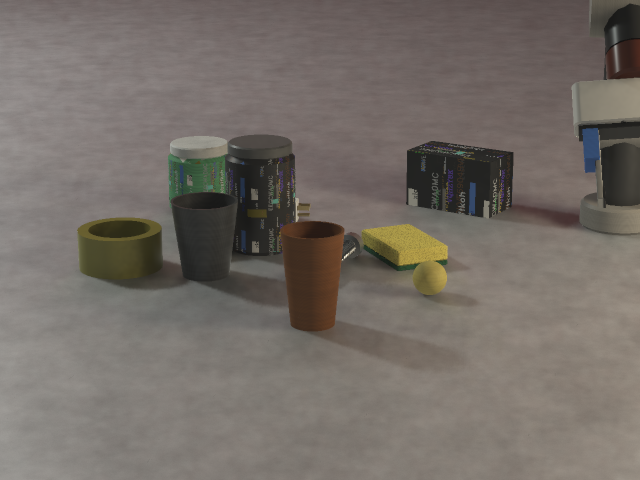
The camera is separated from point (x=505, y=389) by 1.41 m.
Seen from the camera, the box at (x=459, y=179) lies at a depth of 2.00 m.
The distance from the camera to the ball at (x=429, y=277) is 1.66 m.
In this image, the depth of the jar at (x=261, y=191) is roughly 1.79 m.
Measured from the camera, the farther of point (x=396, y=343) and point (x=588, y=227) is point (x=588, y=227).
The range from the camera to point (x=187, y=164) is 1.97 m.
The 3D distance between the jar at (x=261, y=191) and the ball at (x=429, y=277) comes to 0.26 m.
